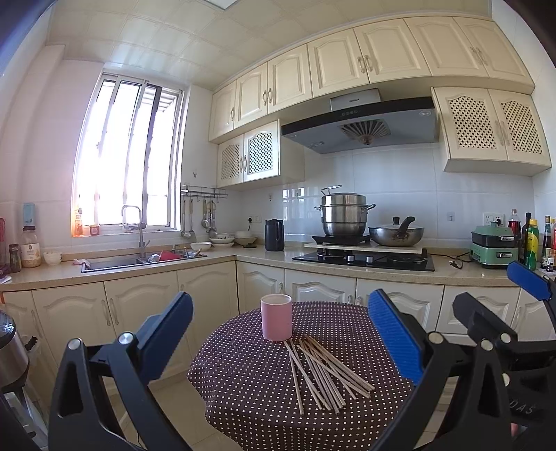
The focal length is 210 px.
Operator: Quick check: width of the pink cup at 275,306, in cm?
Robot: around 7.8cm
